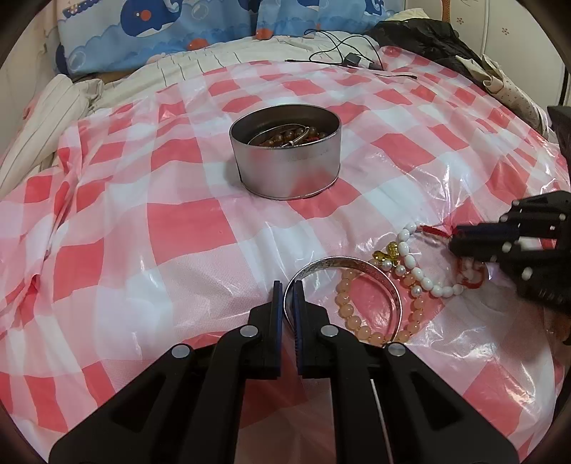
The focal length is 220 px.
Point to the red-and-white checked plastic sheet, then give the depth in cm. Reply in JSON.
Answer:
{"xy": [150, 228], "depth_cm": 12.9}

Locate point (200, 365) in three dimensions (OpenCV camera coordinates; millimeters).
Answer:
(-30, 48, 65)

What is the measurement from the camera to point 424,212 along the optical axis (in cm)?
15.4

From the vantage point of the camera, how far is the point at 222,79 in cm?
36.0

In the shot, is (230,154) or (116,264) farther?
(230,154)

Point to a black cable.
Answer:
(343, 54)

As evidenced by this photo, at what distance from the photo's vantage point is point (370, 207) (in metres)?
0.160

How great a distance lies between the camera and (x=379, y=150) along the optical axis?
7.68 inches

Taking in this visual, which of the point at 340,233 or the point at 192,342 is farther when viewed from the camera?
the point at 340,233

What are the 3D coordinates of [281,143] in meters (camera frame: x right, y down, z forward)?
(-0.003, -0.085, 0.199)

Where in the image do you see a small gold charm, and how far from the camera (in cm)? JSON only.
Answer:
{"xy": [390, 251], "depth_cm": 13.5}

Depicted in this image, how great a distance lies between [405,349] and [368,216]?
0.109m

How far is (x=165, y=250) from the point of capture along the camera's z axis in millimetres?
123

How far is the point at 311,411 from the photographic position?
0.261 ft

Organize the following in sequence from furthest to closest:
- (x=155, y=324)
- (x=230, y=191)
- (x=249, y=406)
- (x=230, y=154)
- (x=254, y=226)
(x=230, y=154), (x=230, y=191), (x=254, y=226), (x=155, y=324), (x=249, y=406)

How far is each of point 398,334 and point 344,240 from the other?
73 mm

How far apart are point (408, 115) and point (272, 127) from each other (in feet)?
0.621

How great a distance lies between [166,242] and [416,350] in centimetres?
16.5

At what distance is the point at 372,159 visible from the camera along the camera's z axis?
19.0cm

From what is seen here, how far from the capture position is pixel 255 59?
1.547ft
